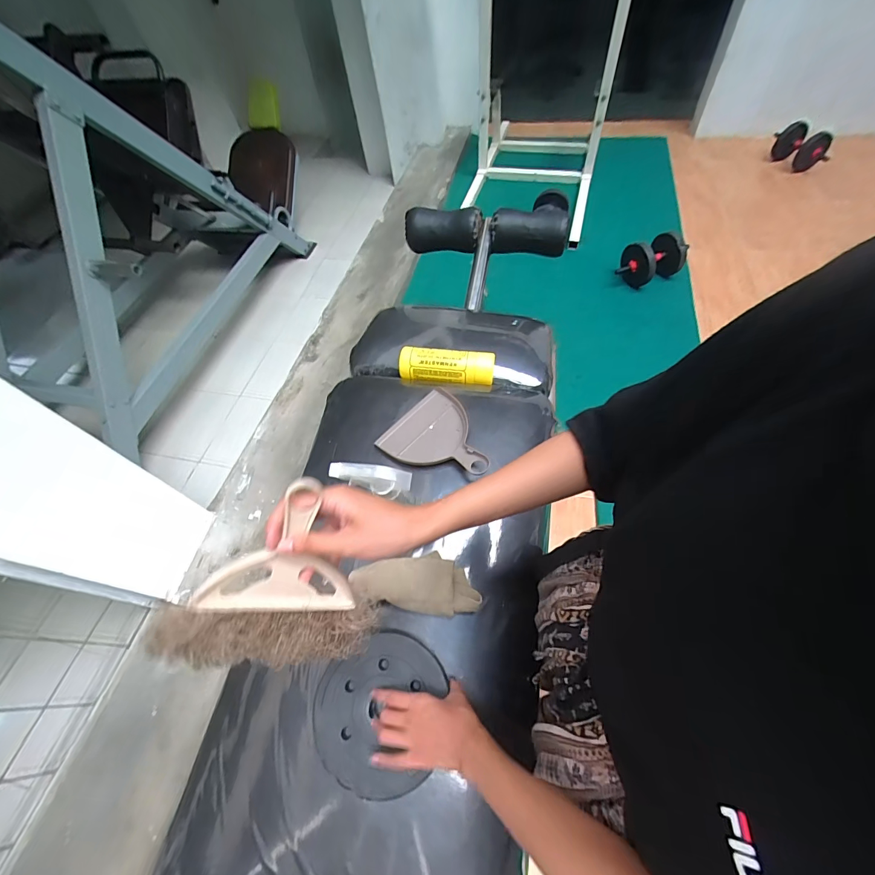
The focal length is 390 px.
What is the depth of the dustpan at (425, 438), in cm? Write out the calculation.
Edges: (417, 402), (484, 474)
True size ≈ 17.5 cm
Apparent size = √((484 − 417)² + (474 − 402)²) = 98 px
Depth = focal length × true size ÷ apparent size = 390 × 17.5 ÷ 98 = 69.6 cm
